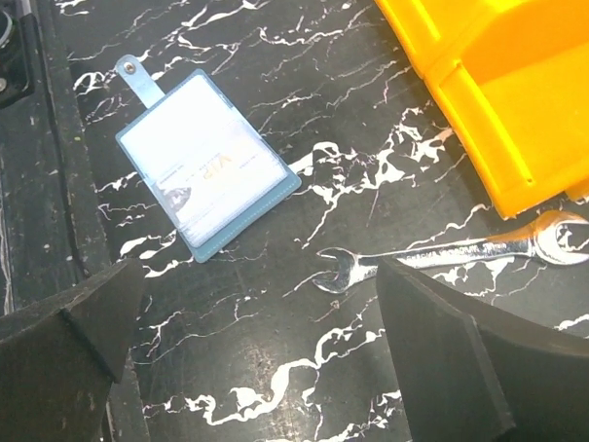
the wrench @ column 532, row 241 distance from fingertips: 23 centimetres
